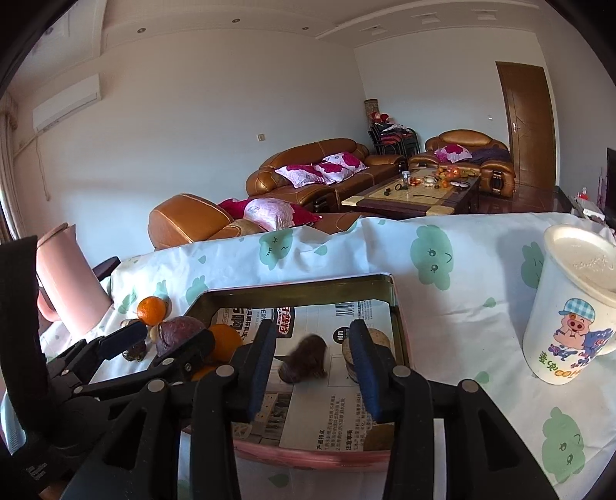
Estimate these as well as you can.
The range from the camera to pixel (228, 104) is 216.4 cm.
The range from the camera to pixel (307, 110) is 291.2 cm.
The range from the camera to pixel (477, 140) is 249.2 cm.
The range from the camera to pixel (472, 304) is 18.6 cm.
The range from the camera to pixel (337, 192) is 225.4 cm.
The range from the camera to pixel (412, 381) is 6.6 cm.
